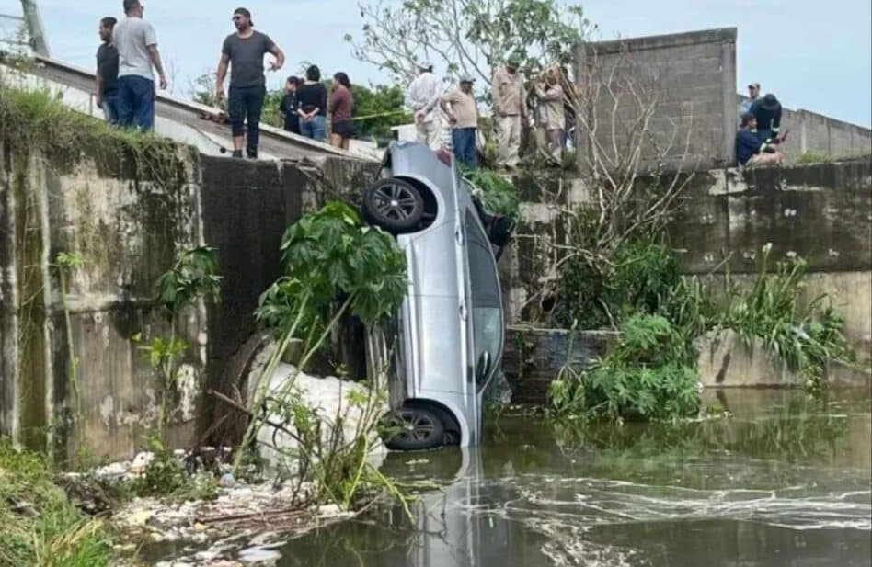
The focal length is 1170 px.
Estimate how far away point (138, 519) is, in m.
6.37
